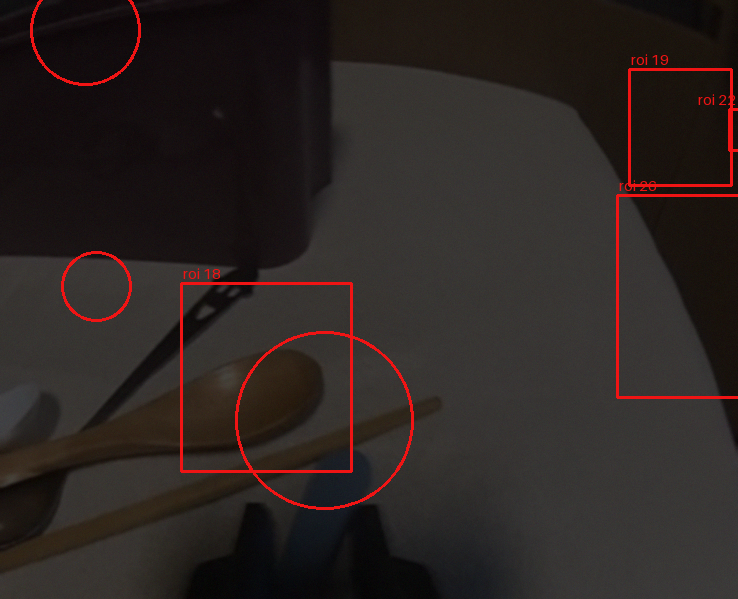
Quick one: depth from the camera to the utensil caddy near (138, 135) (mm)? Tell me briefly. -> Roughly 153 mm.
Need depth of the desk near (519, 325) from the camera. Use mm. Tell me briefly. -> 175 mm.
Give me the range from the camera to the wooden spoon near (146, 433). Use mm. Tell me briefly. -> About 131 mm from the camera.
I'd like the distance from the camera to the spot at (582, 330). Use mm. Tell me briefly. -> Approximately 176 mm.
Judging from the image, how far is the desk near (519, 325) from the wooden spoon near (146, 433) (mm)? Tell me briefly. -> approx 128 mm
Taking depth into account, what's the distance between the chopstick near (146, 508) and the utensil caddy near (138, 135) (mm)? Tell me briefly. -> ~119 mm
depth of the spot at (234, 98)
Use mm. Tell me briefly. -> 142 mm or so.
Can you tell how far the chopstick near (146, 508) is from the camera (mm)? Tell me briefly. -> Approximately 119 mm.
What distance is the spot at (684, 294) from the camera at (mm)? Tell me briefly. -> Around 456 mm.
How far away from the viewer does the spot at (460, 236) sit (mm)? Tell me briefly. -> Maybe 210 mm.
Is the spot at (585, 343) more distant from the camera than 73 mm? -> yes
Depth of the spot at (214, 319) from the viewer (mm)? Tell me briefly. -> Around 171 mm.
